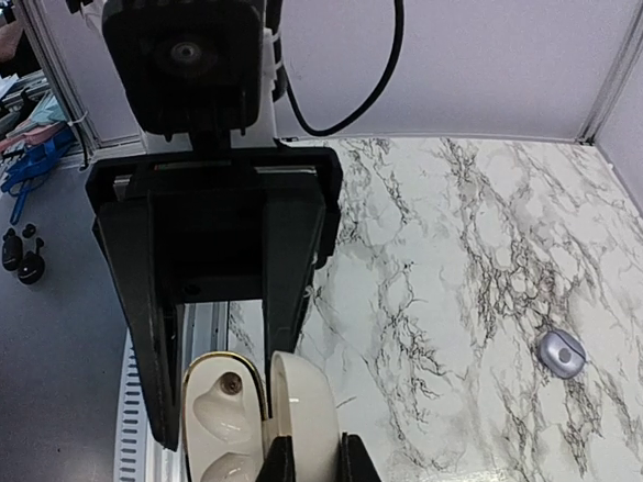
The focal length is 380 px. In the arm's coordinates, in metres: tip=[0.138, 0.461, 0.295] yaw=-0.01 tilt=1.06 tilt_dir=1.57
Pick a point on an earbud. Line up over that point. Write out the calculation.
Earbud: at (562, 354)
Where the gripper would land: (320, 481)
Offset right in the image ~ 0.276 m
Offset up in the image ~ 0.104 m
Image right, in the arm's axes = (cos(yaw), sin(yaw)) = (cos(-0.01), sin(-0.01)) = (1.000, -0.010)
Image up, in the arm's axes = (-sin(yaw), cos(yaw)) = (0.010, 1.000)
Move = offset right * image right + offset up * image up = 0.276 * (1.000, -0.010) + 0.104 * (0.010, 1.000) = (0.277, 0.101) m
New position = tip + move = (0.138, 0.461) + (0.277, 0.101) = (0.415, 0.562) m
Distance to move = sqrt(0.277**2 + 0.101**2) = 0.295 m
Lined up before the move (within 0.02 m)? 0.295 >= 0.02, so no
